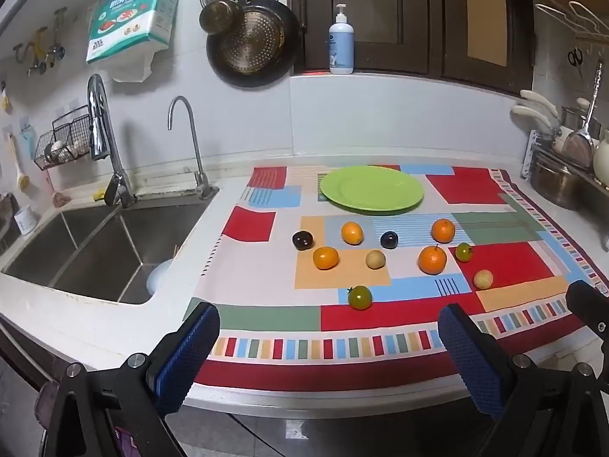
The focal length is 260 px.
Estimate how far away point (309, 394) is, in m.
0.218
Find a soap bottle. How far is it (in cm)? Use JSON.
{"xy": [340, 31], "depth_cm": 49.4}
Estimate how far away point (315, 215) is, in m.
0.493
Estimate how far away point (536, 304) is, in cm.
28.4
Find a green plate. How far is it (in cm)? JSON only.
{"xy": [366, 188], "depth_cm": 57.5}
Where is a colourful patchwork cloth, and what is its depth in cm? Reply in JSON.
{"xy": [292, 332], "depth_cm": 28.1}
